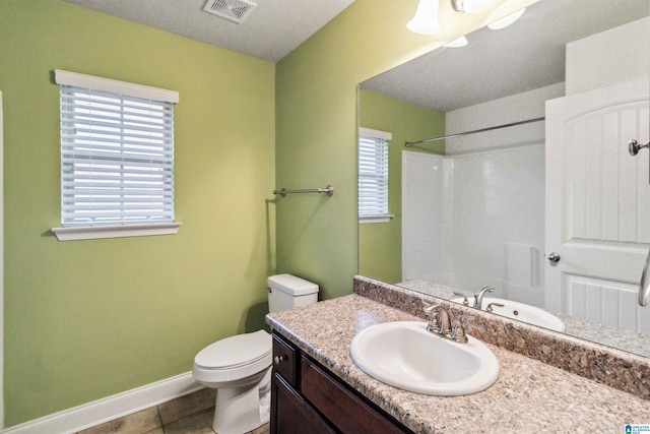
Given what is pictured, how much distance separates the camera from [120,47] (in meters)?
1.83

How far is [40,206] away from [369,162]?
5.94ft

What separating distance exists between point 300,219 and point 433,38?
1352mm

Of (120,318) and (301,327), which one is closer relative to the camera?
(301,327)

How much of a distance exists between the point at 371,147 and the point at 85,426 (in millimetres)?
2296

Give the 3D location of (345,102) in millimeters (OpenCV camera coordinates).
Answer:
(121, -670, 1763)

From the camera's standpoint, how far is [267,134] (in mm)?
2422

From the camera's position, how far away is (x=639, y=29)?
0.82 m

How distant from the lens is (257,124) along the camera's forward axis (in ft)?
7.76

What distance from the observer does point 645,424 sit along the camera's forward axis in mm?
646

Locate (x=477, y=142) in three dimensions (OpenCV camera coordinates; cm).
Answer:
(59, -29, 117)

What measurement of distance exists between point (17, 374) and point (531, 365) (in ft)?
7.89

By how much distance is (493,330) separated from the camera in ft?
3.43

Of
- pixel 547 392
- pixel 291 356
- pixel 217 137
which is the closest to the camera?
pixel 547 392

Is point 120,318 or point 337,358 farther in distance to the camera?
point 120,318

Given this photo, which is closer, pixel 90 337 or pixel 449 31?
pixel 449 31

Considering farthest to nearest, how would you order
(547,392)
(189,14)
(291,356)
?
(189,14) → (291,356) → (547,392)

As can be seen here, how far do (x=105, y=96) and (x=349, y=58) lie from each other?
4.79ft

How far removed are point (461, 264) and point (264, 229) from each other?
1.59 meters

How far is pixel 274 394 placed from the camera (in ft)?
4.05

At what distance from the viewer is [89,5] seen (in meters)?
1.71

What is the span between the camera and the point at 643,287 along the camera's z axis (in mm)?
803

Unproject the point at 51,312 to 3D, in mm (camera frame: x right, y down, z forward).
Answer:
(-1532, 534, 1691)
